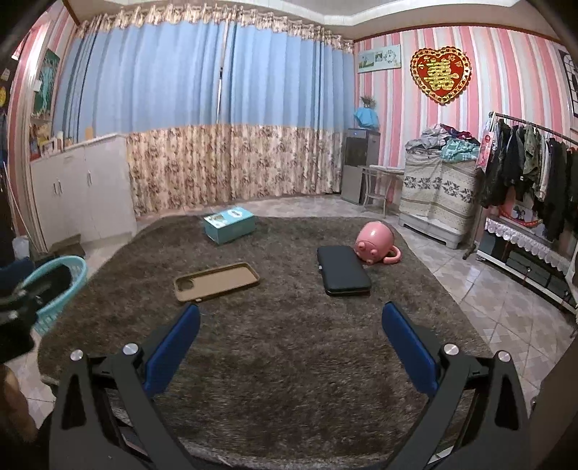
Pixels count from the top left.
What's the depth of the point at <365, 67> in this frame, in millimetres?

approx. 2424 mm

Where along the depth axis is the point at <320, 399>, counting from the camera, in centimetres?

approx. 18.6 cm

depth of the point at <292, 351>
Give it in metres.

approx. 0.246 m

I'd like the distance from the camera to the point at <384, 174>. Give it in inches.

approx. 99.6 in

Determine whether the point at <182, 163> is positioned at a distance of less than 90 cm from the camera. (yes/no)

no

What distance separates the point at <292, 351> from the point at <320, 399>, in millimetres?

approx. 73 mm

